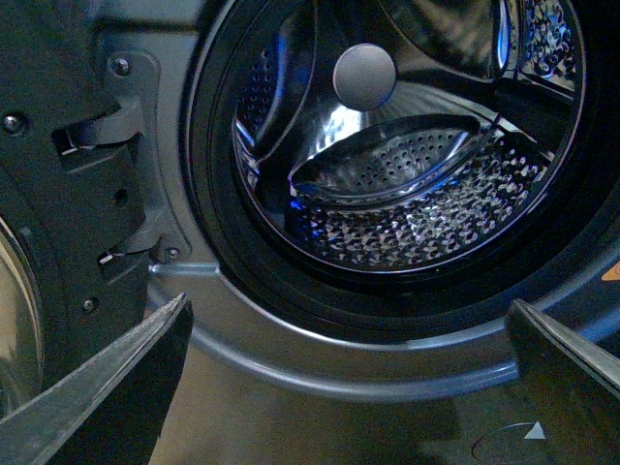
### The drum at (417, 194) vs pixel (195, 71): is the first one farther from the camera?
yes

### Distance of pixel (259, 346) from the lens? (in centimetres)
Its depth is about 37.6 centimetres.

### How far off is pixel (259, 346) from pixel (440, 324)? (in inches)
Close to 7.1 inches.

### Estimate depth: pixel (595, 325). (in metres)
0.372 metres.

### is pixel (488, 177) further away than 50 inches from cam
no

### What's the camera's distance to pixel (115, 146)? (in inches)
Estimated at 9.3 inches.

